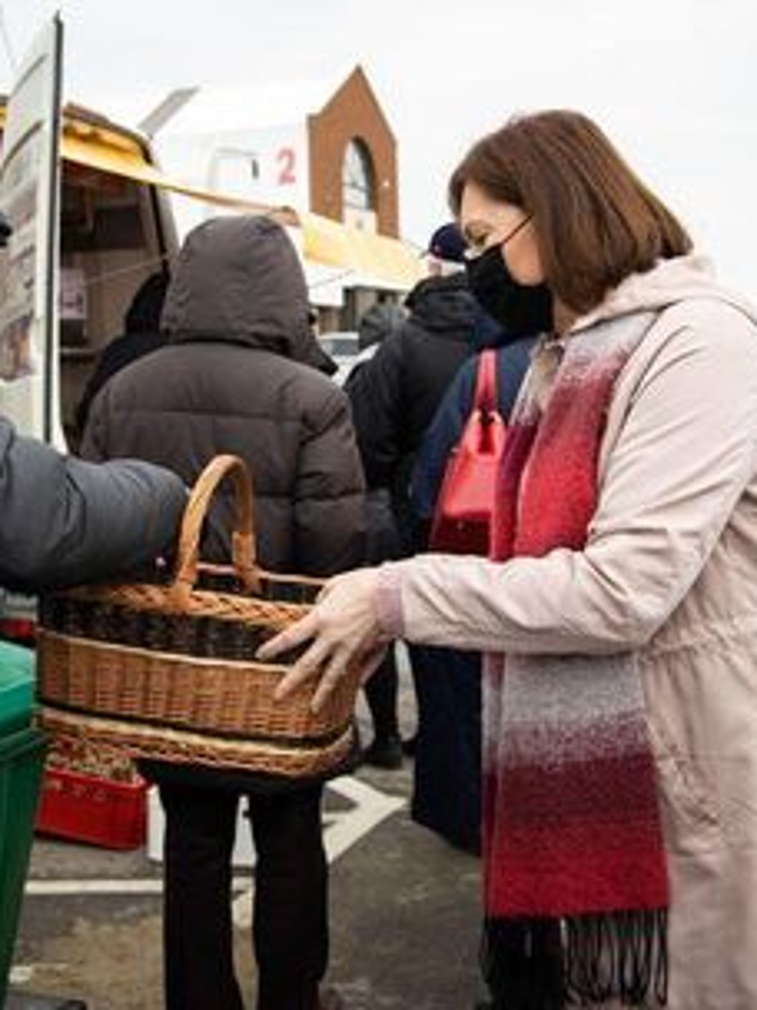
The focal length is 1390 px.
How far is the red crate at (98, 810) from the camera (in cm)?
468.4
